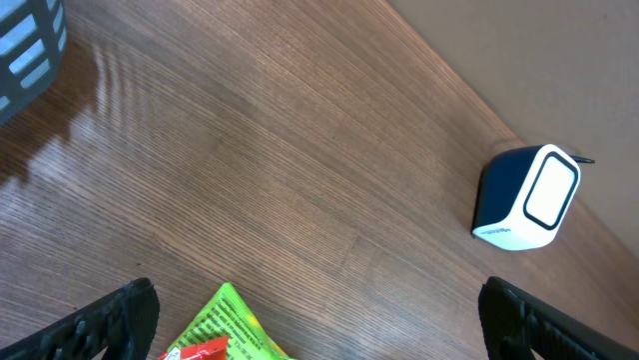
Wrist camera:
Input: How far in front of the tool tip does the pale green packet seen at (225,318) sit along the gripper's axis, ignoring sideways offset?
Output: About 9.4 cm, forward only.
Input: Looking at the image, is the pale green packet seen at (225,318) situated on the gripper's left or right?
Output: That's left.
